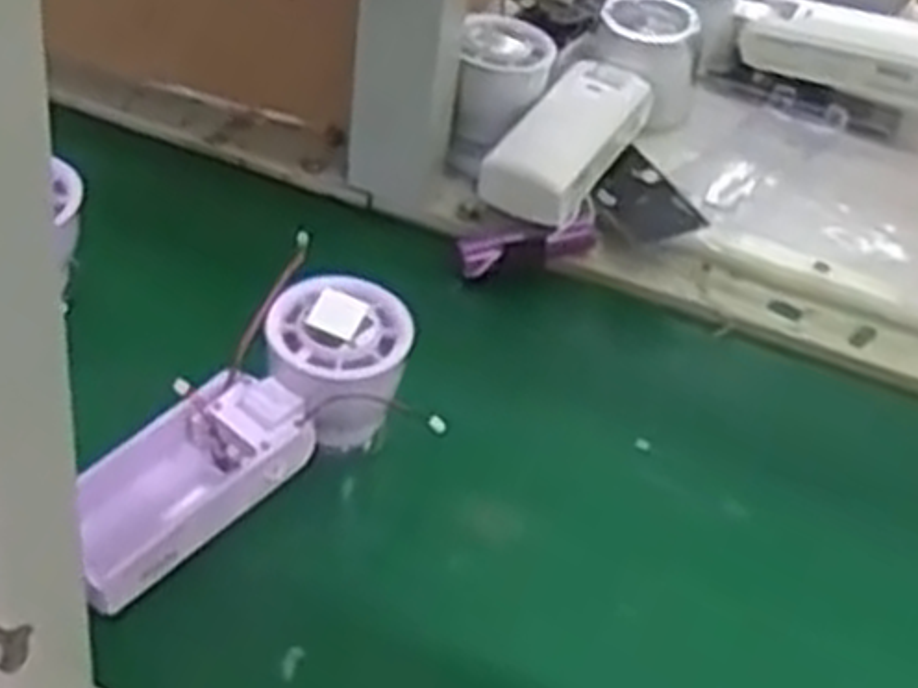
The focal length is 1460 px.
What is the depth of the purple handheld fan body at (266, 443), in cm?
57.7
